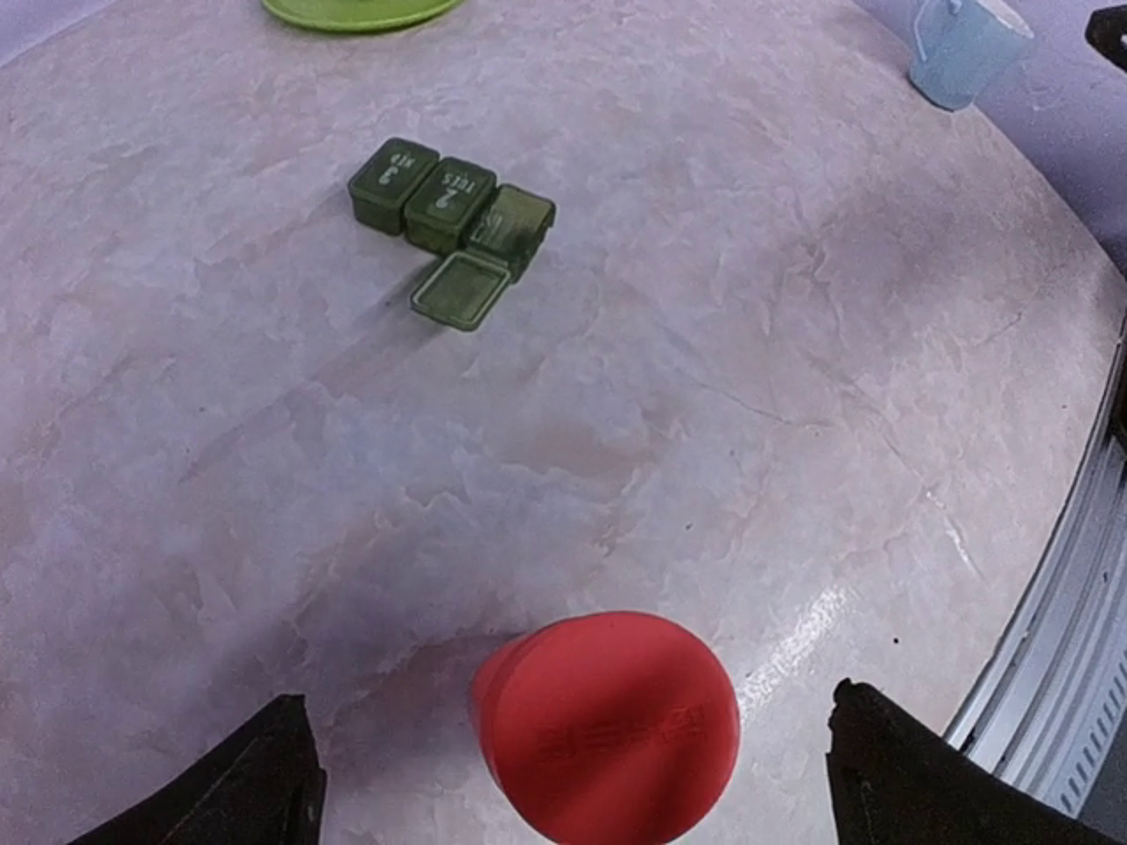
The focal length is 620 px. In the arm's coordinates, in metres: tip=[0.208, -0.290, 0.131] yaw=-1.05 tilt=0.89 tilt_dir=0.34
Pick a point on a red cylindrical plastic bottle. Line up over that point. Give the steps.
Red cylindrical plastic bottle: pixel (608, 722)
Spot straight below the gripper: (554, 725)
Error right in the picture: about 0.011 m
Error up in the picture: about 0.001 m
Picture right, in the arm's axes = (cos(yaw), sin(yaw)) = (cos(-1.05), sin(-1.05)) = (0.498, -0.867)
Picture up, in the arm's axes = (-sin(yaw), cos(yaw)) = (0.867, 0.498)
Move = error right * picture right + error up * picture up = 0.011 * (0.498, -0.867) + 0.001 * (0.867, 0.498) = (0.006, -0.009) m
Goal = tip + move = (0.208, -0.290) + (0.006, -0.009) = (0.214, -0.299) m
Length of the move = sqrt(0.006^2 + (-0.009)^2) = 0.011 m
Already lined up (within 0.02 m)? 0.011 < 0.02, so yes
